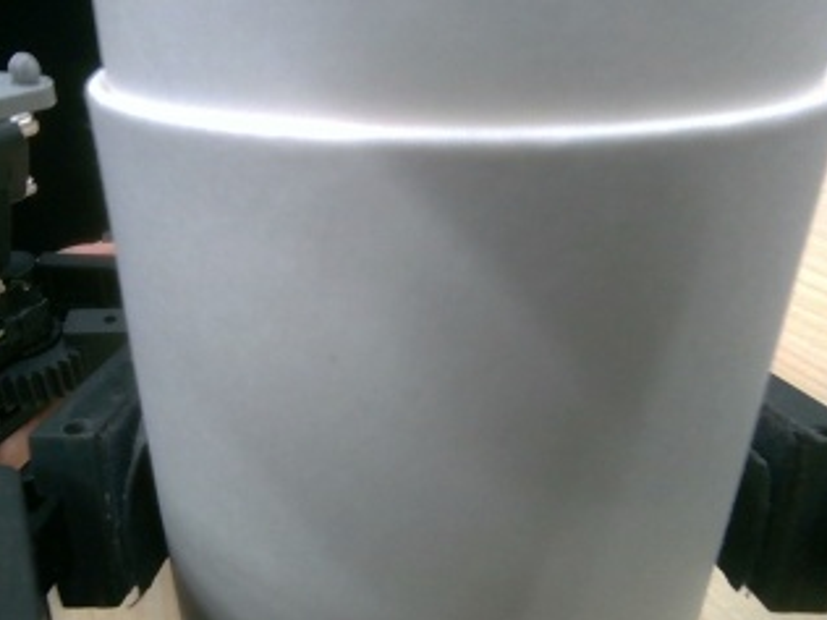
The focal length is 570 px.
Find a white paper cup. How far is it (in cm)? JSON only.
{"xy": [464, 354], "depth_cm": 4.3}
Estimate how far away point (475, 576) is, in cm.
5.3
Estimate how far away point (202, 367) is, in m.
0.050
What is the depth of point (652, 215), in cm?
4.0
